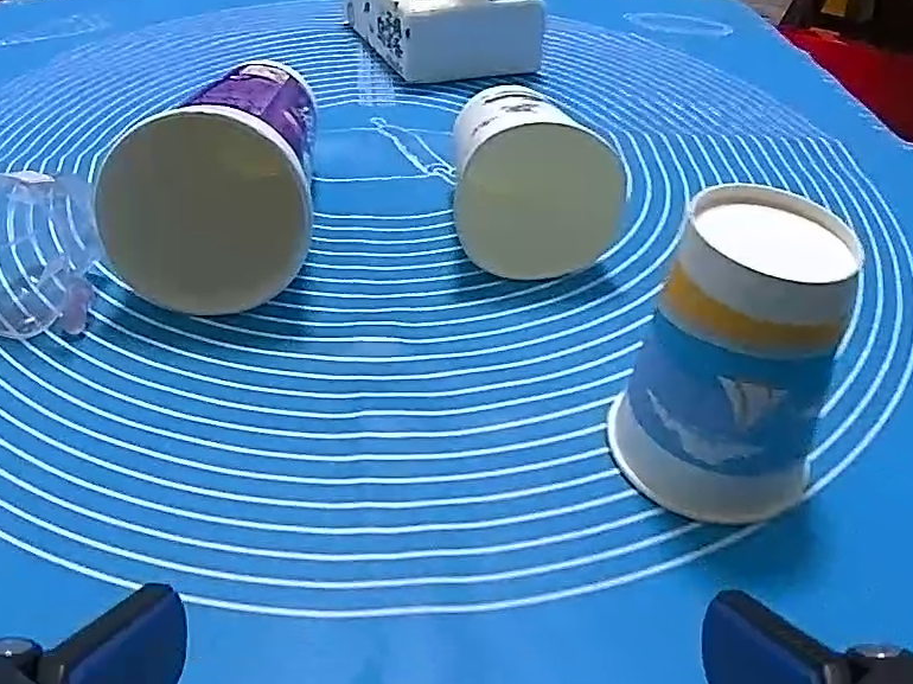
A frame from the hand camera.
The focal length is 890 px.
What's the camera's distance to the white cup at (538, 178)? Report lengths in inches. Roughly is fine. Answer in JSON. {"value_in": 13}
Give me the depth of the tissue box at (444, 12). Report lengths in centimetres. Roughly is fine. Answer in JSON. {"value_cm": 46}
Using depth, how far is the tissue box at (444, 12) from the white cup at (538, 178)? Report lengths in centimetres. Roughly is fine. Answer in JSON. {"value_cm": 20}
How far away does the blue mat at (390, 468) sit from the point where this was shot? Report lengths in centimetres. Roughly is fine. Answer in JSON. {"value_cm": 26}
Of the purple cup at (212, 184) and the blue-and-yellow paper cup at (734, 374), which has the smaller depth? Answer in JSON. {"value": "blue-and-yellow paper cup"}
